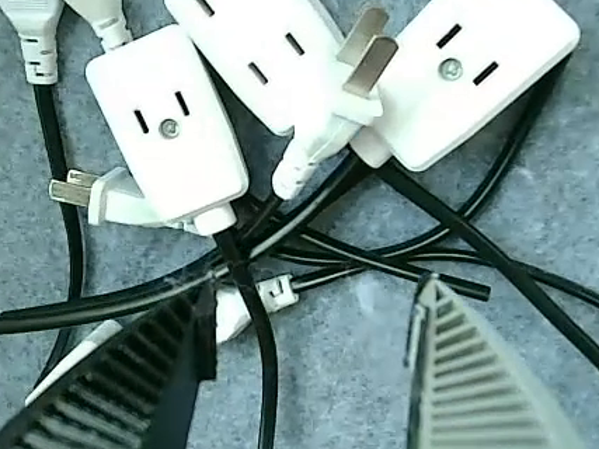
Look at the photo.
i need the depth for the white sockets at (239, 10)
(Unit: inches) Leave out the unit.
6.5
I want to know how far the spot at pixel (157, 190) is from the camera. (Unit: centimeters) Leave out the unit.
18.4
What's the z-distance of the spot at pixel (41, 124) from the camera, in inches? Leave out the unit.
8.2
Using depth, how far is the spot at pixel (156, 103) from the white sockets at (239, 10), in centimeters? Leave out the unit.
3.5
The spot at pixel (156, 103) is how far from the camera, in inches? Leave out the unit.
6.9
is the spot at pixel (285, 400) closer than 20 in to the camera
Yes.
